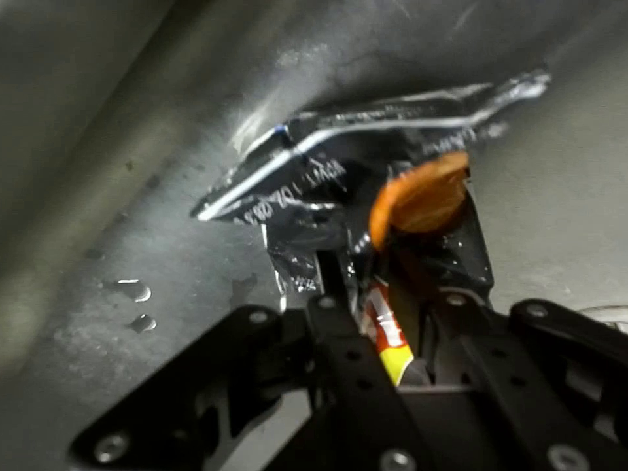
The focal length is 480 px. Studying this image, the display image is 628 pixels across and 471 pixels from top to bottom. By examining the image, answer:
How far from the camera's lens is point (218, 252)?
205 millimetres

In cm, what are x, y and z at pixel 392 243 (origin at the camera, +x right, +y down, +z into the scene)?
(2.6, 0.2, 16.0)

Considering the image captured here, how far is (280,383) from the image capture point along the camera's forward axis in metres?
0.12

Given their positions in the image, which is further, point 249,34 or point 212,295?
point 212,295

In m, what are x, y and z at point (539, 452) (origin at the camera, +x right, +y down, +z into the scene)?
(0.033, 0.032, 0.074)

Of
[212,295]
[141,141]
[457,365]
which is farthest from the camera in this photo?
[212,295]

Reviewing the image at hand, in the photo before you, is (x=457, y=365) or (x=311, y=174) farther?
(x=311, y=174)

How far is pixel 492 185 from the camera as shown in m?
0.21

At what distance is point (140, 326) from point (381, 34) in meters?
0.16

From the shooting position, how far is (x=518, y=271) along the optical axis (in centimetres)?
22.8

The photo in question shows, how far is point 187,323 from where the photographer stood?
22.4cm

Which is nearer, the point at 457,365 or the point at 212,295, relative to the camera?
the point at 457,365

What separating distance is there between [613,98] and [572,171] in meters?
0.03

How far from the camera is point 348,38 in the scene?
172 millimetres

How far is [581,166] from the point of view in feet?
0.66

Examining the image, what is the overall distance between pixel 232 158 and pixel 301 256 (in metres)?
0.05

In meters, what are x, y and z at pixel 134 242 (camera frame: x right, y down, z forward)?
(-0.076, 0.003, 0.198)

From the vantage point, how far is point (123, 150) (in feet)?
0.57

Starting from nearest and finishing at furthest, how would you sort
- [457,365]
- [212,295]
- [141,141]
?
1. [457,365]
2. [141,141]
3. [212,295]

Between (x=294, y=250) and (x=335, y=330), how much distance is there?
0.05m

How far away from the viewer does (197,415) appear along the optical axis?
9.3 cm

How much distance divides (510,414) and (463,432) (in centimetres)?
1.0

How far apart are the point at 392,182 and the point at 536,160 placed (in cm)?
8.4
